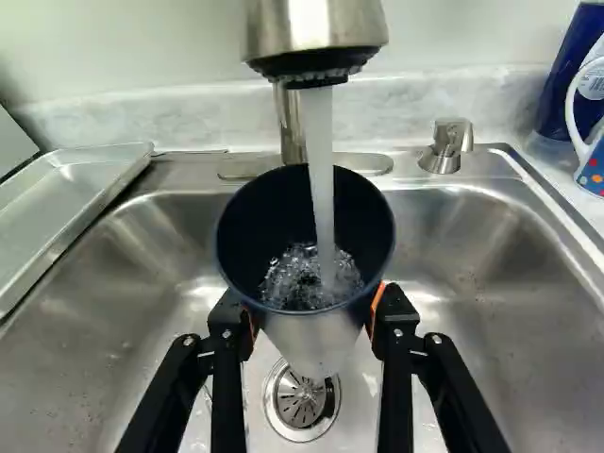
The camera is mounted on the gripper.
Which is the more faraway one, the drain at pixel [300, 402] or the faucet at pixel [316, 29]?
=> It would be the drain.
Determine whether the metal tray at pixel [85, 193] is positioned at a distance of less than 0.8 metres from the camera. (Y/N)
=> Y
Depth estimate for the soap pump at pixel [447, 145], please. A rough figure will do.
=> About 0.29 metres.
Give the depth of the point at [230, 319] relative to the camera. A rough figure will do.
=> Close to 0.12 metres.
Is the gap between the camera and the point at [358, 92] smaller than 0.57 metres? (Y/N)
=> Y
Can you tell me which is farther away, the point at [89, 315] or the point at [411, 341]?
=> The point at [89, 315] sits farther back.
